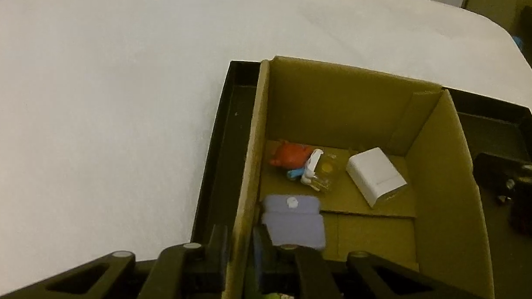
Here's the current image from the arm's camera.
So between the white block near (375,175) and the red toy near (288,156), which one is the smaller item in reality? red toy
If the robot picked up the brown cardboard box near (449,169) and carried it to the black tray near (221,143), would that object end up farther from the camera or closer to it than where it started? farther
Find the brown cardboard box near (449,169) in the image. Is the black tray near (221,143) to the right or left of it? left
in the image, relative to the red toy near (288,156), is the white block near (375,175) left or right? right
State whether the white block near (375,175) lies to the right or left of the purple case near (294,219) as seen in the image. right
Considering only the image's vertical axis, to reach the purple case near (294,219), which way does the black tray near (221,143) need to move? down
Up or down in the image: which way must the purple case near (294,219) move to reach the brown cardboard box near (449,169)? up
